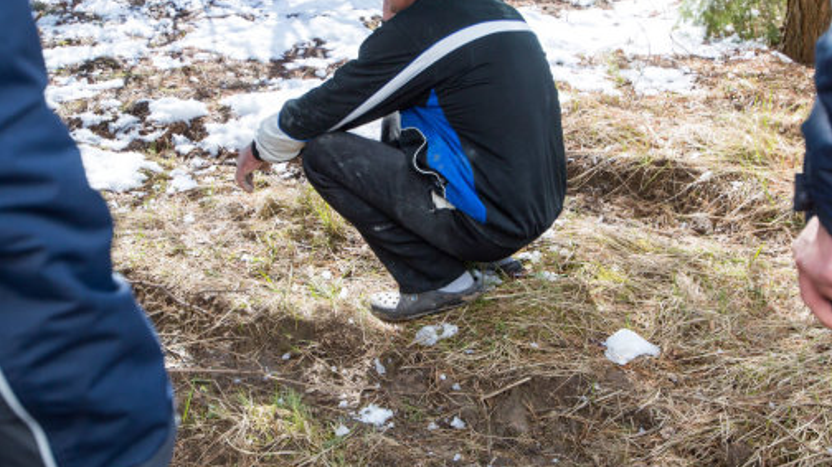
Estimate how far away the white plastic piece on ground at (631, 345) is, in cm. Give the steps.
Endpoints: (606, 358), (655, 345)
True size ≈ 14.1 cm
Size in the image = √((655 − 606)² + (358 − 345)²) = 51 px
Focal length ≈ 1060 px
Distance from the camera = focal length × true size ÷ size in the image = 1060 × 14.1 ÷ 51 = 293.1 cm
